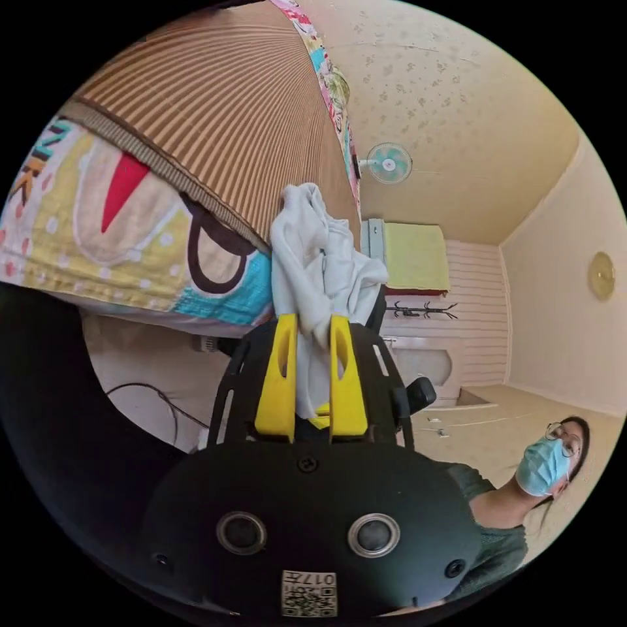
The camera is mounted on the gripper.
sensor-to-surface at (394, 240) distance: 2.2 m
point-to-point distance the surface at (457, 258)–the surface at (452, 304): 0.8 m
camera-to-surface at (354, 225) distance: 1.1 m
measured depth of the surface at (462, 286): 2.3 m
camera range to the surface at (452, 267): 2.3 m
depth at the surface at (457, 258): 2.3 m
